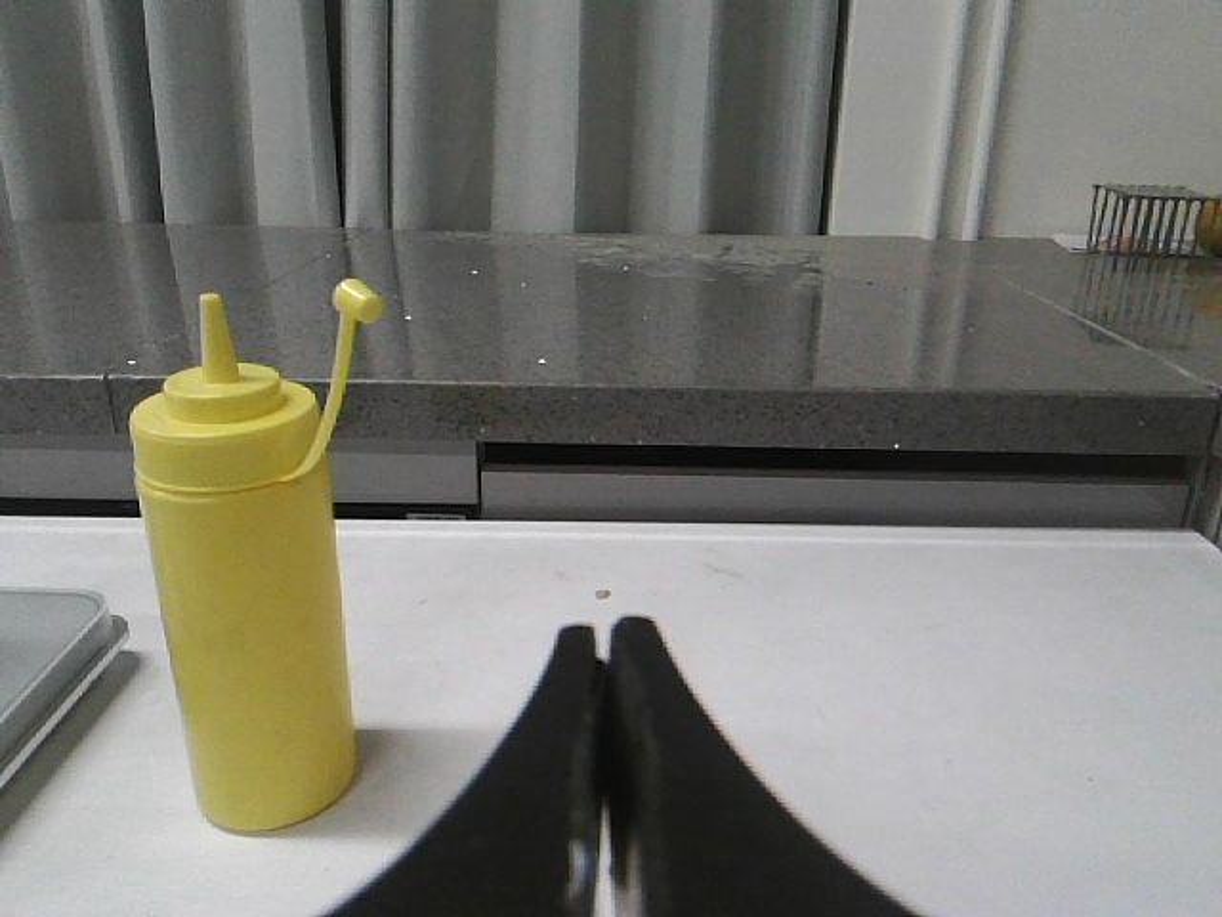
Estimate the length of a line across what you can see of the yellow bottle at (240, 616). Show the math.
True size ≈ 17.5 cm
Opposite edges: (228, 827), (255, 366)
Size in pixels = √((255 - 228)² + (827 - 366)²) = 462 px
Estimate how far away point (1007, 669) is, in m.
0.470
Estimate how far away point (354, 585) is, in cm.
54.1
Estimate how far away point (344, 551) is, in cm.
58.1
